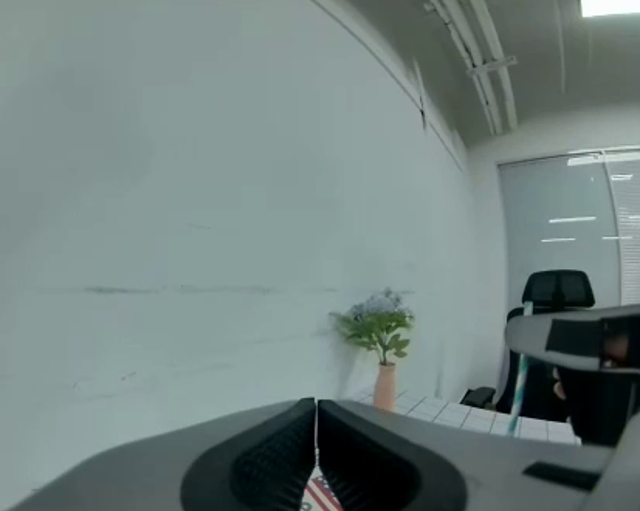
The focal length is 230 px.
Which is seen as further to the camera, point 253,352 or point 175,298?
point 253,352

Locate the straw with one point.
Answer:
(519,386)

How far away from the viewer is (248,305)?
437 mm

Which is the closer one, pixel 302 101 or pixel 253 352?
pixel 253 352

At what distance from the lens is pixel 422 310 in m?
1.041

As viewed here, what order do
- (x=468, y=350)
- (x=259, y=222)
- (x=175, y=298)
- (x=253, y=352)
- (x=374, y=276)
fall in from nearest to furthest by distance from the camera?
(x=175, y=298) < (x=253, y=352) < (x=259, y=222) < (x=374, y=276) < (x=468, y=350)

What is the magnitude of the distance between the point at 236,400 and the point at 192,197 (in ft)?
1.287

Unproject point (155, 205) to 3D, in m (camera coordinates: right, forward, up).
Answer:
(-0.267, 0.337, 0.089)

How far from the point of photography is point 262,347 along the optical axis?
0.446m

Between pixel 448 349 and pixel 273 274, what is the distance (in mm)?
1428

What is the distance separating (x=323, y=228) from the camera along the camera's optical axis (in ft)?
1.984

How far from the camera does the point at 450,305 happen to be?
1.392m

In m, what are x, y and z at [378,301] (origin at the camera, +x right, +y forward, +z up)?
(0.155, 0.593, -0.118)

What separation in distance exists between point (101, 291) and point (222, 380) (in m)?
0.257

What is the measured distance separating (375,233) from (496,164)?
2.415m

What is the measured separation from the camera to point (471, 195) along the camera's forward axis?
2259 mm

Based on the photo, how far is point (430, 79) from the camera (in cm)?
172.9

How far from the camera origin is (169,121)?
14.14 inches
